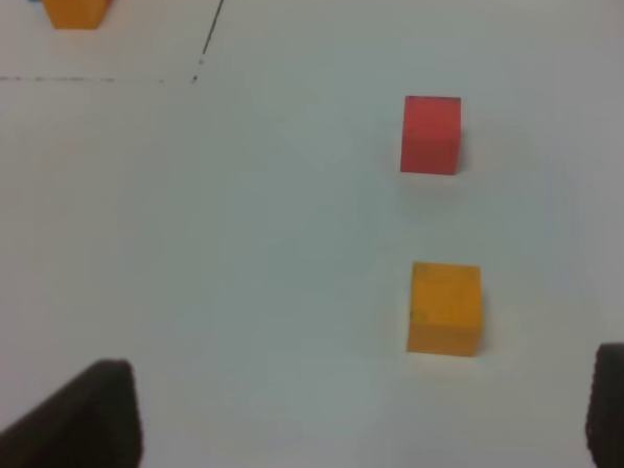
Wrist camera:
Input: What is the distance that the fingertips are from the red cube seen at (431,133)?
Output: 33.7cm
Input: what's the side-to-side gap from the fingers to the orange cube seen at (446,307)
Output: right 6.5cm
